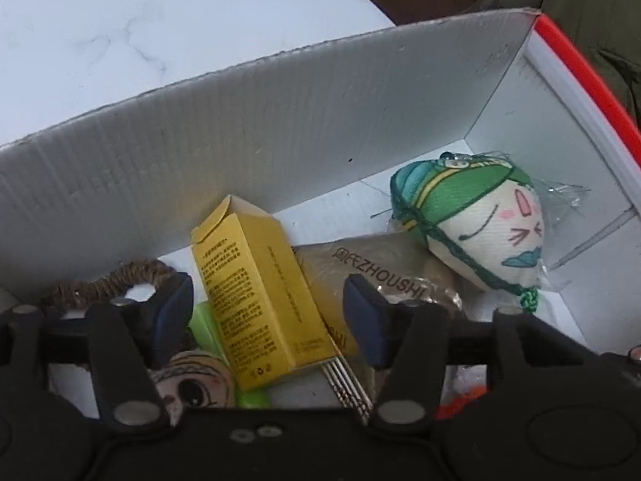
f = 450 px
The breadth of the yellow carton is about 4 cm.
